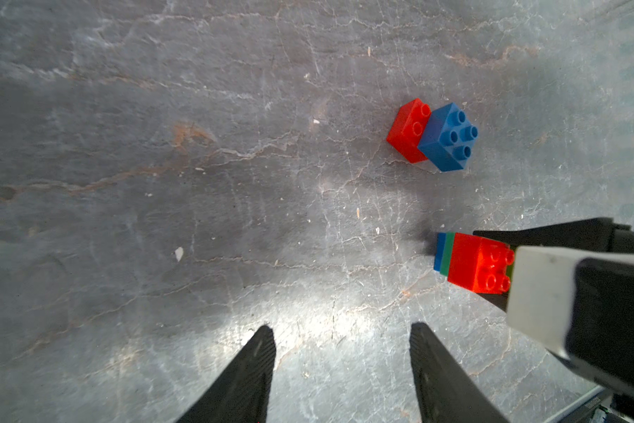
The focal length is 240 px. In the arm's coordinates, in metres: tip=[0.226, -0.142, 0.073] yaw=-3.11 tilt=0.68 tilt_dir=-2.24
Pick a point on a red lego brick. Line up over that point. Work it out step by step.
Red lego brick: at (414, 113)
Where the gripper would land: (294, 294)
Offset right in the image ≈ 0.083 m
Offset up in the image ≈ 0.116 m
Image right, in the arm's axes = (cos(yaw), sin(yaw)) = (cos(-3.11), sin(-3.11)) = (-1.000, -0.032)
Image up, in the arm's axes = (-sin(yaw), cos(yaw)) = (0.032, -1.000)
Move = offset right · image right + offset up · image up = 0.083 · (-1.000, -0.032) + 0.116 · (0.032, -1.000) = (-0.079, -0.119) m
Goal = tip + move = (0.226, -0.142) + (-0.079, -0.119) = (0.147, -0.261) m
Distance to move = √((-0.079)² + (-0.119)²) = 0.143 m
Lined up already (within 0.02 m)? 0.143 ≥ 0.02, so no
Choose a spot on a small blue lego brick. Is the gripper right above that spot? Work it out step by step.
Small blue lego brick: at (449, 134)
Where the gripper would land: (294, 294)
Offset right in the image ≈ 0.091 m
Offset up in the image ≈ 0.097 m
Image right, in the arm's axes = (cos(yaw), sin(yaw)) = (cos(-3.11), sin(-3.11)) = (-1.000, -0.032)
Image up, in the arm's axes = (-sin(yaw), cos(yaw)) = (0.032, -1.000)
Move = offset right · image right + offset up · image up = 0.091 · (-1.000, -0.032) + 0.097 · (0.032, -1.000) = (-0.088, -0.100) m
Goal = tip + move = (0.226, -0.142) + (-0.088, -0.100) = (0.138, -0.242) m
Distance to move = √((-0.088)² + (-0.100)²) = 0.133 m
Lined up (within 0.02 m)? 0.133 ≥ 0.02, so no
